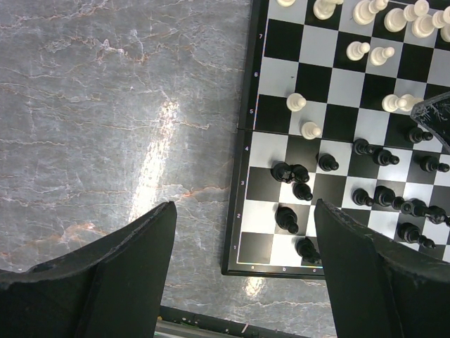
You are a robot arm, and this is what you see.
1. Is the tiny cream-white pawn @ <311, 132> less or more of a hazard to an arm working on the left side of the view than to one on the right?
less
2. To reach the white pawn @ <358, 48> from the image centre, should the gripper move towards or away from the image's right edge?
towards
